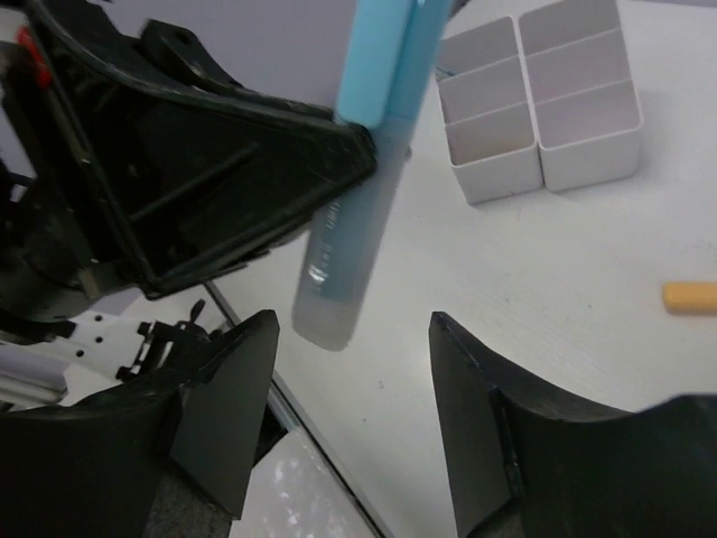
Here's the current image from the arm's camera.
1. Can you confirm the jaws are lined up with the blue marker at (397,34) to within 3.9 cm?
No
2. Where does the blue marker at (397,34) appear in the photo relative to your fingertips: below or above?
Above
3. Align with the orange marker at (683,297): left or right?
right
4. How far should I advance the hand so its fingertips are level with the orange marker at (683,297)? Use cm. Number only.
13.8
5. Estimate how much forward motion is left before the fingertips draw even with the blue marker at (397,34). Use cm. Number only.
2.9
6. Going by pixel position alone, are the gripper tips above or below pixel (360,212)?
Below
